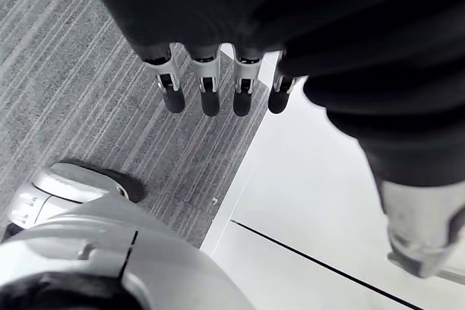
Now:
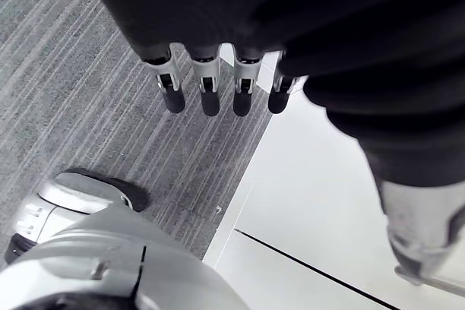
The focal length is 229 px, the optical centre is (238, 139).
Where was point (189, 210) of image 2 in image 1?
[185, 202]
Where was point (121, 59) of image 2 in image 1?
[115, 48]
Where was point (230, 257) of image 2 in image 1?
[226, 247]
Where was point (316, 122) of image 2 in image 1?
[312, 114]
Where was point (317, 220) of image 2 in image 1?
[312, 210]
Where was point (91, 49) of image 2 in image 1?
[84, 37]
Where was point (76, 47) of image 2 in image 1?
[68, 35]
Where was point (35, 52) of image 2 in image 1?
[26, 39]
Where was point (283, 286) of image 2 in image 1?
[279, 274]
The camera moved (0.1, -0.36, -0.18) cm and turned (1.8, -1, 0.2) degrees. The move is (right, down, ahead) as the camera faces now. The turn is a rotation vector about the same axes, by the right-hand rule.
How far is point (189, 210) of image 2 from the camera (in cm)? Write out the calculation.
Match in image 1: (185, 202)
Lens distortion: small
Without the rotation = (185, 202) rotated by (-1.8, 1, -0.2) degrees = (189, 210)
Shift in x = 189 - 189 = 0 px, too small to triangulate
Estimated depth: about 64.4 cm
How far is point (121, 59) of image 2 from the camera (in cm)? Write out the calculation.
Match in image 1: (115, 48)
Lens distortion: small
Without the rotation = (115, 48) rotated by (-1.8, 1, -0.2) degrees = (121, 57)
Shift in y = 57 - 59 = -2 px, too small to triangulate
Estimated depth: about 61.7 cm
